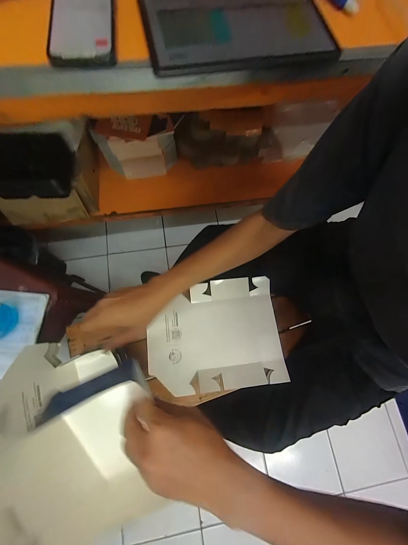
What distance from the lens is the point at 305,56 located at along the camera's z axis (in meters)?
0.29

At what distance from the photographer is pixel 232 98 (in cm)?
32.4

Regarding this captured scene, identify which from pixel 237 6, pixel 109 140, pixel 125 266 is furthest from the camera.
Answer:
pixel 125 266

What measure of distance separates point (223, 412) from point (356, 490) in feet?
3.02

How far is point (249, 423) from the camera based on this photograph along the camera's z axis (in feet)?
1.64

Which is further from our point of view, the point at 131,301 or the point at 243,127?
the point at 243,127

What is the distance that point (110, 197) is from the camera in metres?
0.89

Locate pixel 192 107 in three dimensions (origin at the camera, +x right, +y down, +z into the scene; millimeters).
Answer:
(-18, -244, 329)

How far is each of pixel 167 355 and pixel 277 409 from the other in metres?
0.31

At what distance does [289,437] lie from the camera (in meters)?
0.47

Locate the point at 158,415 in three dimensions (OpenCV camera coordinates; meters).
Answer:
(-0.051, 0.159, 0.218)

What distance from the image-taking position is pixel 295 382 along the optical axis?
489 millimetres

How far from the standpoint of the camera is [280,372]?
20.04 inches

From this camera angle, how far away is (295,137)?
2.662ft

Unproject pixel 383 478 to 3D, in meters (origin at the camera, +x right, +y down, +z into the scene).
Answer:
(0.797, 0.925, 0.856)

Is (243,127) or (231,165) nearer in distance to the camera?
(243,127)

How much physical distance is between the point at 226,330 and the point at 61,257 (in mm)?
918

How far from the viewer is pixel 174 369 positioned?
0.51 m

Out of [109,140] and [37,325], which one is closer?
[37,325]

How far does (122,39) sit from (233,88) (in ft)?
0.73

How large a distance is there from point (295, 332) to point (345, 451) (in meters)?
0.94

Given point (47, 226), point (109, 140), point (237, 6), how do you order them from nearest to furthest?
point (237, 6), point (109, 140), point (47, 226)

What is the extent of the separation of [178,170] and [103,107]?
614mm
